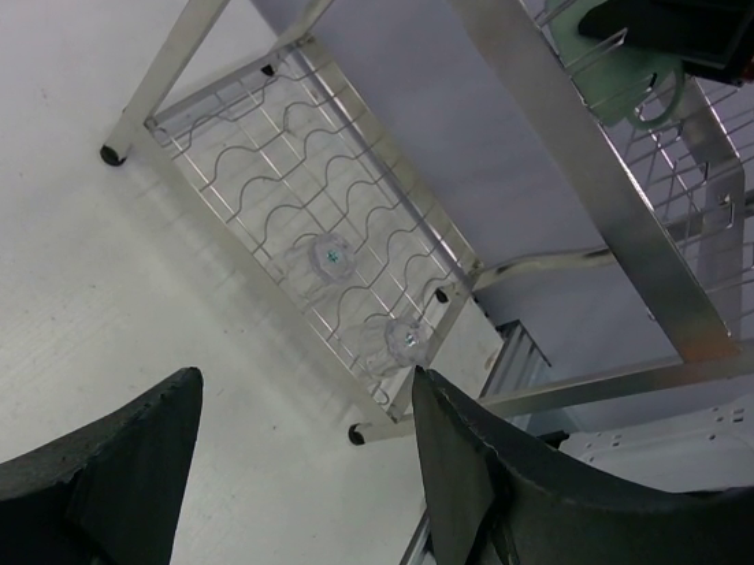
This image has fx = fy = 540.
The green mug lies to the gripper's right.
Projected onto the approach axis, the distance from the fingertips to the green mug comes to 239 mm.
